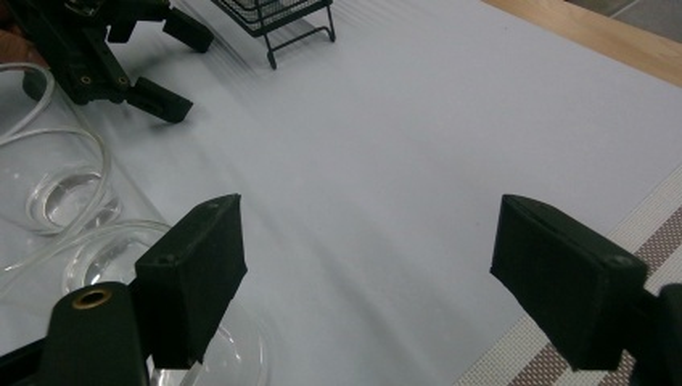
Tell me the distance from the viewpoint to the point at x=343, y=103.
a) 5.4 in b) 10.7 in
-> b)
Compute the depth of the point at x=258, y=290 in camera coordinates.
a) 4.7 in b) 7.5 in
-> b)
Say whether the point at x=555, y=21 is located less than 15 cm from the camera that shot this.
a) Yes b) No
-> b)
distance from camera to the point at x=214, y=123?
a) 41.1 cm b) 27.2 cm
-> b)
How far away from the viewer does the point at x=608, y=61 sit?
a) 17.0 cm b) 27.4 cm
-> b)
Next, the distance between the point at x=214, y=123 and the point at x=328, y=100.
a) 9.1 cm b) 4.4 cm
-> a)
